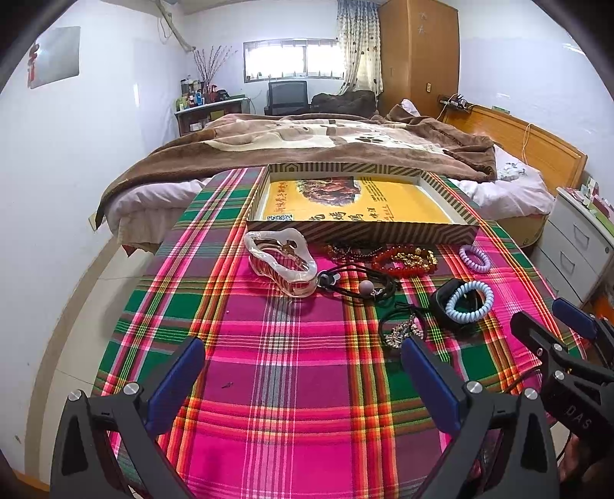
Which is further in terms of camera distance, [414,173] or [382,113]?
[382,113]

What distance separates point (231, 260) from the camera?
0.889 feet

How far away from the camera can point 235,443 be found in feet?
0.41

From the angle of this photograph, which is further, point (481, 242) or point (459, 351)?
point (481, 242)

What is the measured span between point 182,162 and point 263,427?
75.7 centimetres

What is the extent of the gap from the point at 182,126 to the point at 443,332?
270.1 cm

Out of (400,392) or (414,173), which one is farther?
(414,173)

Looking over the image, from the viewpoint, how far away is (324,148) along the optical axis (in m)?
0.80

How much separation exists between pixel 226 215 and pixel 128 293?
968mm

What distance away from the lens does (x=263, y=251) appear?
0.736ft

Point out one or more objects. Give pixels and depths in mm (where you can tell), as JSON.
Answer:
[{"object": "bed", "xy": [307, 142], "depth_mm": 870}, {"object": "gold-coloured bracelet", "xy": [416, 258]}, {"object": "round bead", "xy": [366, 286], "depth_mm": 219}]

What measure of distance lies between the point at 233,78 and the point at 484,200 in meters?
2.71

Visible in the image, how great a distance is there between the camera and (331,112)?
77.55 inches

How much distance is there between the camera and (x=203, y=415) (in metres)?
0.14

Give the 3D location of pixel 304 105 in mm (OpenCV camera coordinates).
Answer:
(-3, -1792, 2153)

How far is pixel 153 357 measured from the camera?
171 mm

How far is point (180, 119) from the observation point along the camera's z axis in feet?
6.03

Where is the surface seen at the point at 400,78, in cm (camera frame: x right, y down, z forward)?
(91.2, -180.5, 155.6)
